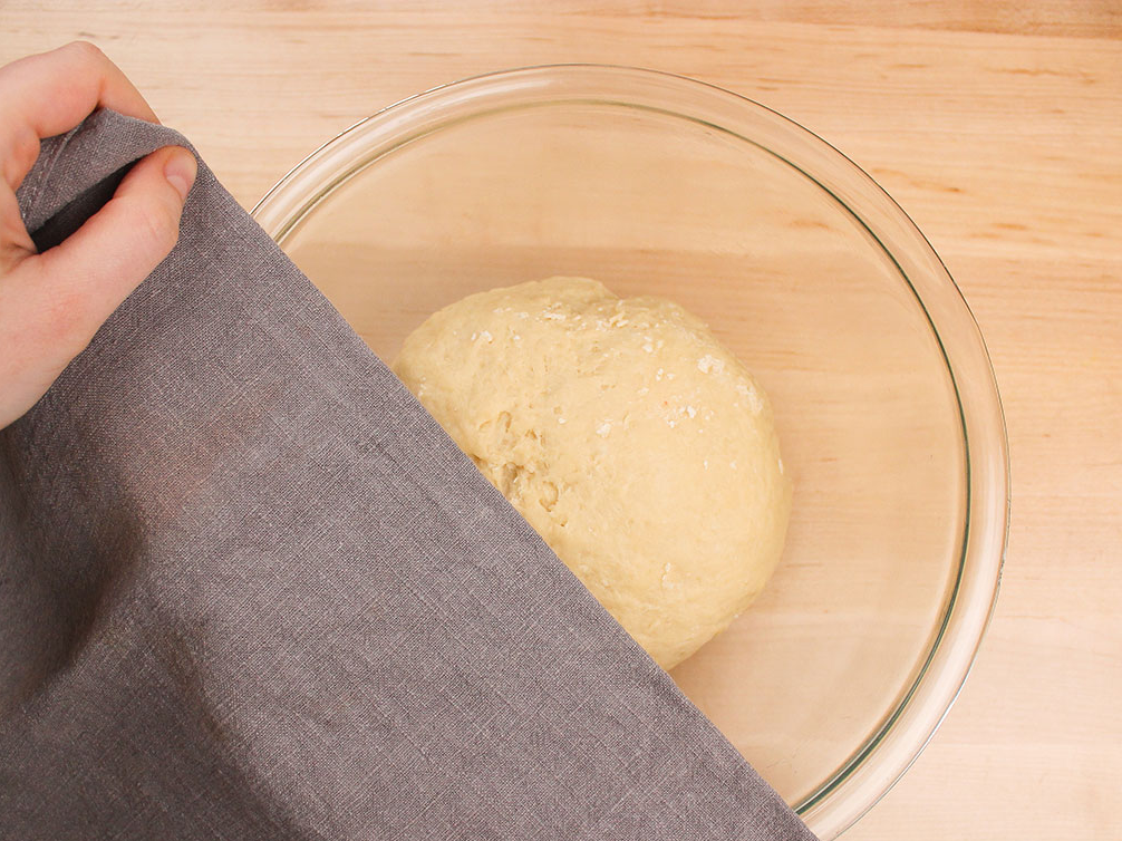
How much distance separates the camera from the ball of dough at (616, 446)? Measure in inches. Depth: 12.4 in.
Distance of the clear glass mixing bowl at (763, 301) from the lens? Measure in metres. About 0.374 m from the camera.
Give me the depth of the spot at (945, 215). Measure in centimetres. It's roughly 38.2 cm from the lens.
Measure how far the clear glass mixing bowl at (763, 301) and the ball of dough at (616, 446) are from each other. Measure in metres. About 0.095 m, straight-line.
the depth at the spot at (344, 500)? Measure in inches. The spot at (344, 500) sits about 9.9 in away.
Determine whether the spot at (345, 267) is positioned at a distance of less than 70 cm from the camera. Yes.
